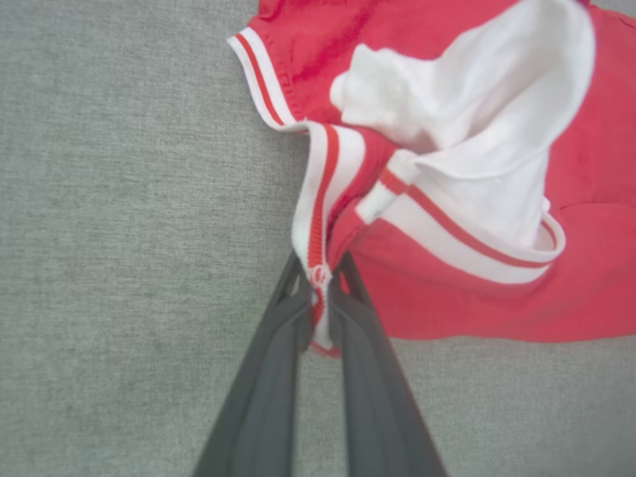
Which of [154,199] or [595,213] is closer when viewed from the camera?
[154,199]

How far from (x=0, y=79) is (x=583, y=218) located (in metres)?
0.294

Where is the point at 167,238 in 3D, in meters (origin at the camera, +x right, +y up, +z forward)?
(-0.064, 0.000, 0.142)

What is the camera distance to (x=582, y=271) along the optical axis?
0.162 meters

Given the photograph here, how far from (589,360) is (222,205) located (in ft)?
0.737

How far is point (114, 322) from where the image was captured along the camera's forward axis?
135 millimetres

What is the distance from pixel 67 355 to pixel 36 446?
37 mm

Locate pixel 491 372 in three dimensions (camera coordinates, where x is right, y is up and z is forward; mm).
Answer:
(92, -71, 169)

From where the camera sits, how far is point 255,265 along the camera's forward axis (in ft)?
0.483

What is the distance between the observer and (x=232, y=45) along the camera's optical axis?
0.155 meters

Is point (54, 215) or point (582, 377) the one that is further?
point (582, 377)

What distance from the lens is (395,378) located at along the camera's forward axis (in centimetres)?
6.3

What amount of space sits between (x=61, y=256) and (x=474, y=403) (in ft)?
0.666

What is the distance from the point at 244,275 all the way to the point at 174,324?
0.034 m

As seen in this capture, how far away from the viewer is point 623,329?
18.2 centimetres

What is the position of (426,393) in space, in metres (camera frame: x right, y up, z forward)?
(0.054, -0.077, 0.161)

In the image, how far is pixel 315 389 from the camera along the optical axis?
0.489 ft

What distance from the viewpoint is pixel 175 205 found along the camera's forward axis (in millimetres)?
144

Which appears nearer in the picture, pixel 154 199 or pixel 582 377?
pixel 154 199

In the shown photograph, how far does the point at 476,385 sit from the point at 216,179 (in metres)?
0.166

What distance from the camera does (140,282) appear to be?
0.138m
